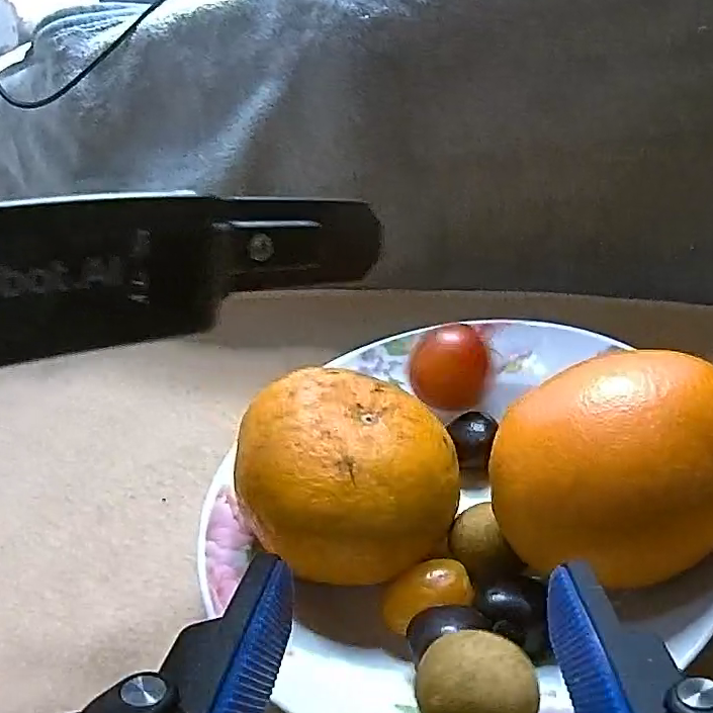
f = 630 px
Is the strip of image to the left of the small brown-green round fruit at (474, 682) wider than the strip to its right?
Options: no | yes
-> yes
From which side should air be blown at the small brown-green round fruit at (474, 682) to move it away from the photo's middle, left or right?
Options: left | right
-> left
